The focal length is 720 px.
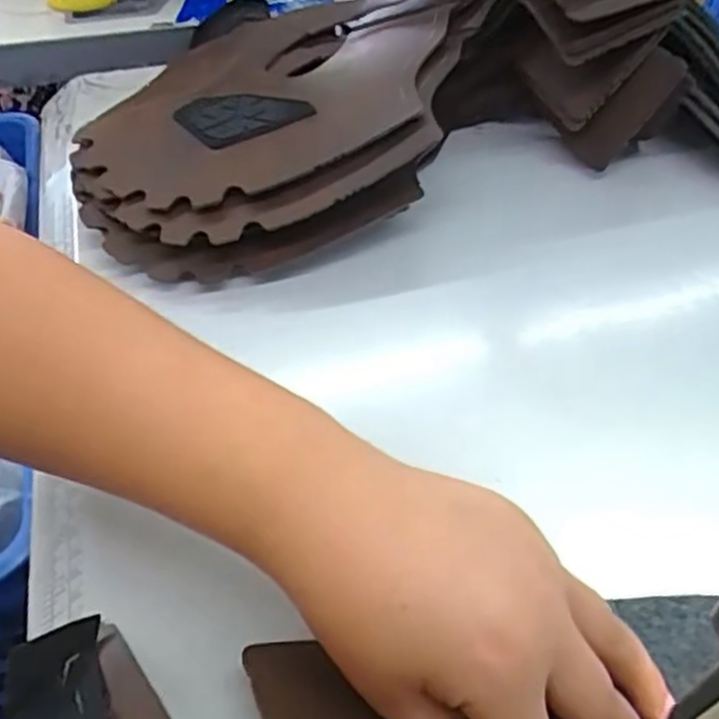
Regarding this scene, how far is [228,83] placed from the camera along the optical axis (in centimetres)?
46.0

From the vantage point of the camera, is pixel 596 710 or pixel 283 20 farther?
pixel 283 20

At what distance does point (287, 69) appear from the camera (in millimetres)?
477

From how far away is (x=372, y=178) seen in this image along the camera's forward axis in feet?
1.302

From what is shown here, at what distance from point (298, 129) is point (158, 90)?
4.80 inches

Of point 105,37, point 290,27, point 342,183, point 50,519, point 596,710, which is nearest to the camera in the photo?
point 596,710

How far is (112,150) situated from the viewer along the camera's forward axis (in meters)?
0.424

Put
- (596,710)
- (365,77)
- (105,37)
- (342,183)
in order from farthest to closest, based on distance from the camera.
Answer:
(105,37) → (365,77) → (342,183) → (596,710)

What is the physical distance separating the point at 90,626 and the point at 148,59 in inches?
17.88

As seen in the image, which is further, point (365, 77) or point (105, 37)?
point (105, 37)

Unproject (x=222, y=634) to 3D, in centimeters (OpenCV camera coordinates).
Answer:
(-5.3, 10.6, 28.4)

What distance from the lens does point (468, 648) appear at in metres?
0.214

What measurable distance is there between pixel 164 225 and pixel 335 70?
0.158 m

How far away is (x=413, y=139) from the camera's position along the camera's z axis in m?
0.401

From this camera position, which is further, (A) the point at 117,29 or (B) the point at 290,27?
(A) the point at 117,29

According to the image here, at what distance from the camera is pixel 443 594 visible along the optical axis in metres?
0.218

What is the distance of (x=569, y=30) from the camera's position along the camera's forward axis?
432mm

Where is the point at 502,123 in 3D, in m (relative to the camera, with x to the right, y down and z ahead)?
(0.104, -0.172, 0.521)

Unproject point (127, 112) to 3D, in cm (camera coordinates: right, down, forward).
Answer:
(-14.8, -15.8, 45.4)

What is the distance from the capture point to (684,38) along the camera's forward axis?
1.495ft

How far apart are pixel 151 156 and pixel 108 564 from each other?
236mm

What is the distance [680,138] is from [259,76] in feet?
0.947

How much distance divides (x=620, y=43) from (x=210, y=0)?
13.81 inches
